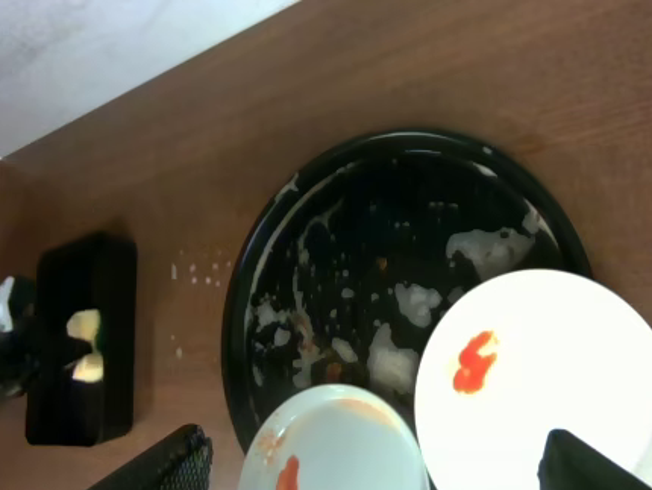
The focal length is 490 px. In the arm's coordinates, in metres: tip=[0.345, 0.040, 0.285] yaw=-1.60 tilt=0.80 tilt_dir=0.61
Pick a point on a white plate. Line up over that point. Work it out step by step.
White plate: pixel (579, 376)
Spot straight below the gripper: (589, 391)
Offset right in the picture ≈ -0.005 m
Offset up in the picture ≈ 0.009 m
Picture right, in the arm's axes = (cos(yaw), sin(yaw)) = (cos(-1.60), sin(-1.60)) = (-0.029, -1.000)
Picture up, in the arm's axes = (-sin(yaw), cos(yaw)) = (1.000, -0.029)
Move = offset right × picture right + offset up × picture up = -0.005 × (-0.029, -1.000) + 0.009 × (1.000, -0.029) = (0.009, 0.005) m
New position = tip + move = (0.345, 0.040) + (0.009, 0.005) = (0.354, 0.045) m
Distance to move = √(0.009² + 0.005²) = 0.010 m
Already lined up (within 0.02 m)? 0.010 < 0.02, so yes
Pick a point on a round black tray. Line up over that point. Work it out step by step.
Round black tray: pixel (351, 237)
Spot straight below the gripper: (589, 391)
Offset right in the picture ≈ -0.202 m
Offset up in the picture ≈ 0.135 m
Picture right, in the arm's axes = (cos(yaw), sin(yaw)) = (cos(-1.60), sin(-1.60)) = (-0.029, -1.000)
Picture up, in the arm's axes = (-sin(yaw), cos(yaw)) = (1.000, -0.029)
Move = offset right × picture right + offset up × picture up = -0.202 × (-0.029, -1.000) + 0.135 × (1.000, -0.029) = (0.141, 0.198) m
New position = tip + move = (0.345, 0.040) + (0.141, 0.198) = (0.486, 0.238) m
Distance to move = √(0.141² + 0.198²) = 0.243 m
Already lined up (within 0.02 m)? 0.243 ≥ 0.02, so no
